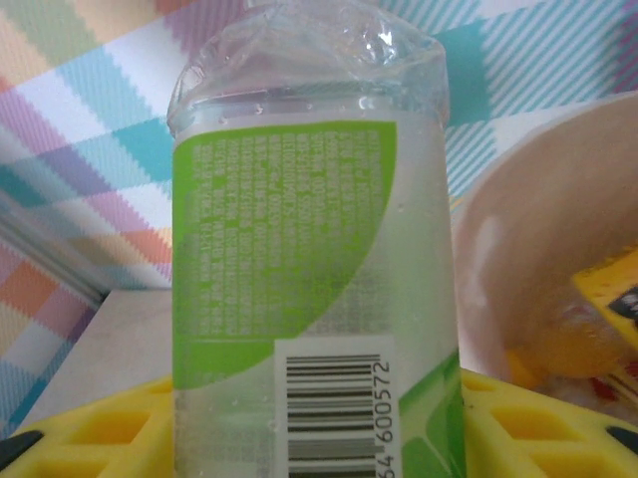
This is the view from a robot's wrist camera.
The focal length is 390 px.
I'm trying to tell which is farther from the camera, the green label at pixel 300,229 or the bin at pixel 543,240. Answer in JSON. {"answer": "bin"}
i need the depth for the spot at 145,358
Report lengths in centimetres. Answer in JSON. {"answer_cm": 69.5}
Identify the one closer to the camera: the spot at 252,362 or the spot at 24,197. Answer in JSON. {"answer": "spot at 252,362"}
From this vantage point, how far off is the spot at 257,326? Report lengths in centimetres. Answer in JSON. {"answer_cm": 6.1}
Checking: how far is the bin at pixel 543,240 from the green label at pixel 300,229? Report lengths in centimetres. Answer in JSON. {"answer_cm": 29.7}
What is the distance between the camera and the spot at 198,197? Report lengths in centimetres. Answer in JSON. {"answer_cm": 6.6}
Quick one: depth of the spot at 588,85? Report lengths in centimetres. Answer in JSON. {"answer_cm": 30.6}
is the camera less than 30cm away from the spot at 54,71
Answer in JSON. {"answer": false}
